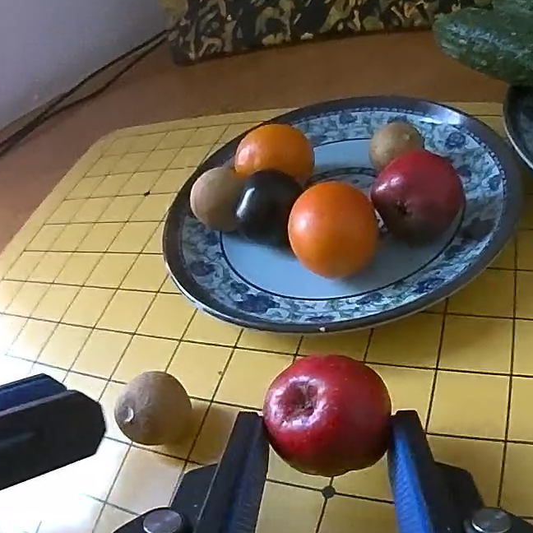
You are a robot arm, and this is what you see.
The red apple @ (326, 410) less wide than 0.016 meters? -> no
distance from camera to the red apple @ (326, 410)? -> The red apple @ (326, 410) sits about 10.7 centimeters away.
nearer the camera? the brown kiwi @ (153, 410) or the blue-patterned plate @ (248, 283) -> The brown kiwi is nearer.
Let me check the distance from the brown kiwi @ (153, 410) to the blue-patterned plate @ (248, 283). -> ~6.4 centimeters
